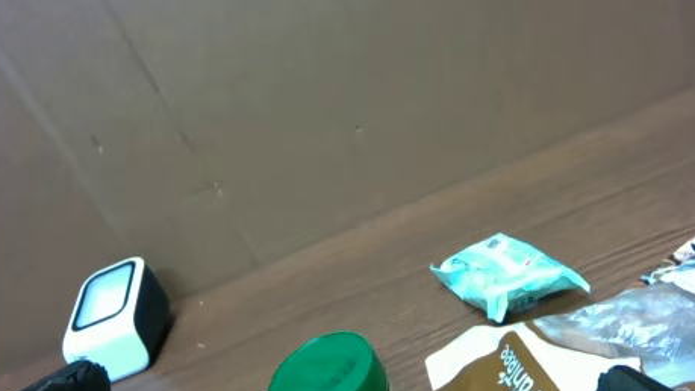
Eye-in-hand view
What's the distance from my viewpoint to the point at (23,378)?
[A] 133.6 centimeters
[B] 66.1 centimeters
B
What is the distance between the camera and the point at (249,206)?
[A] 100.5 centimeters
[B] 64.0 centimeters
B
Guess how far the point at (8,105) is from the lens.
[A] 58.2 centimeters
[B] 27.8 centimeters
A
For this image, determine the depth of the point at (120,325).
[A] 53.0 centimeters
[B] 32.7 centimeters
A
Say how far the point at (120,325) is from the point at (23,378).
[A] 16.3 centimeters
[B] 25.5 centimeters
B
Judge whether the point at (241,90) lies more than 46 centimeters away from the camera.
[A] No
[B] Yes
B
